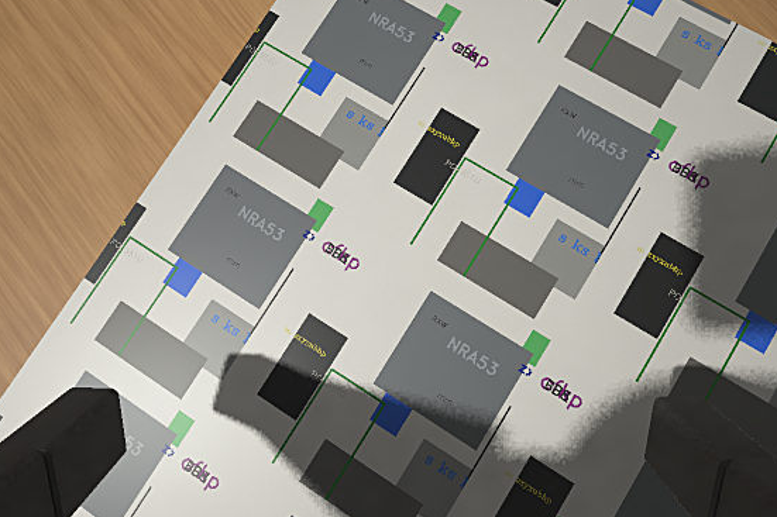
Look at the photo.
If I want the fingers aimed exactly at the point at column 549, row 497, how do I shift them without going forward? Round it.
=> 4 cm right, 3 cm down
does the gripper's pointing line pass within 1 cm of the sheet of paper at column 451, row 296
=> no
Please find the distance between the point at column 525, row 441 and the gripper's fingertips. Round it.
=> 4 cm
